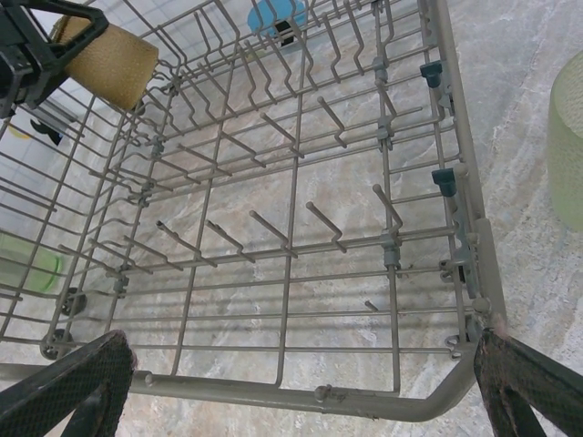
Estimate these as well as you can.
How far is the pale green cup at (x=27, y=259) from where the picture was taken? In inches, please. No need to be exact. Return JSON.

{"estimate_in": 18}

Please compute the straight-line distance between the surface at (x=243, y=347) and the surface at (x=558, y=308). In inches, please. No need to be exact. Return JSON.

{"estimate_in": 10}

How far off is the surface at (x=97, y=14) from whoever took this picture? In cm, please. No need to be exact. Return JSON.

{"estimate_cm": 31}

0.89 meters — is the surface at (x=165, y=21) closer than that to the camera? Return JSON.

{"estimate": true}

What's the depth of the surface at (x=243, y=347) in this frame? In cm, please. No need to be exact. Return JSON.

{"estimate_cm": 32}

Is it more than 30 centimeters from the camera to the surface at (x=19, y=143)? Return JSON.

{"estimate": true}

